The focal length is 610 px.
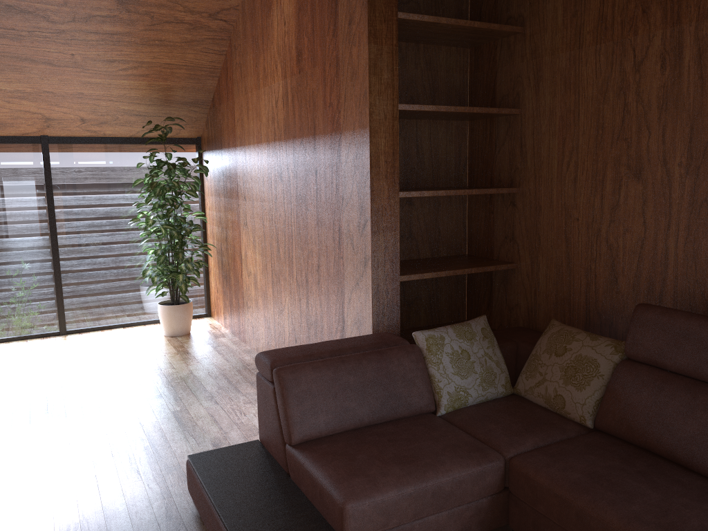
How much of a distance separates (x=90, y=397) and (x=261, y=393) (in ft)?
5.36

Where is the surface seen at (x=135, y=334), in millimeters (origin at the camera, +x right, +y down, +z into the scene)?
(-1823, 520, 4883)

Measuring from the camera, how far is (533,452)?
2069mm

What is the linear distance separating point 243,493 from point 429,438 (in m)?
0.67

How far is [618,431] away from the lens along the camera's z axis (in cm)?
215

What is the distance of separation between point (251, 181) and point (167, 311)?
135 cm

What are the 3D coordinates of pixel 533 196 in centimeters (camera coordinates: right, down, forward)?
(82, -35, 295)

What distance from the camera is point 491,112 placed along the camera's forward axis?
9.49 feet

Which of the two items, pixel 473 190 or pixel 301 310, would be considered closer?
pixel 473 190

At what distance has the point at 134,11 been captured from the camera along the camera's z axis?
149 inches

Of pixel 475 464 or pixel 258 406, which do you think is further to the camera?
pixel 258 406

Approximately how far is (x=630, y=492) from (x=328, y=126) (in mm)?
2012

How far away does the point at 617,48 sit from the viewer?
8.09 ft

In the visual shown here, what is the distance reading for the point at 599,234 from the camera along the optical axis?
262 centimetres

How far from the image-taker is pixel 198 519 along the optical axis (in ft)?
7.39

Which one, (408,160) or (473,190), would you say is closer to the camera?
(473,190)

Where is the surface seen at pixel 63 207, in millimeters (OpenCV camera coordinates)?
(-2350, -485, 4801)

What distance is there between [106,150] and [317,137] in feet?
8.47

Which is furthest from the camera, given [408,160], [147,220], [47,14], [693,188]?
[147,220]

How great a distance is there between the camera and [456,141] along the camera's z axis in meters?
3.32

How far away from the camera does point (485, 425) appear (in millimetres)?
2277

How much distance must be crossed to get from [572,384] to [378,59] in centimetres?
153

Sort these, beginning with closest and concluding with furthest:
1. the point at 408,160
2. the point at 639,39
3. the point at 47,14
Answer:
the point at 639,39, the point at 408,160, the point at 47,14
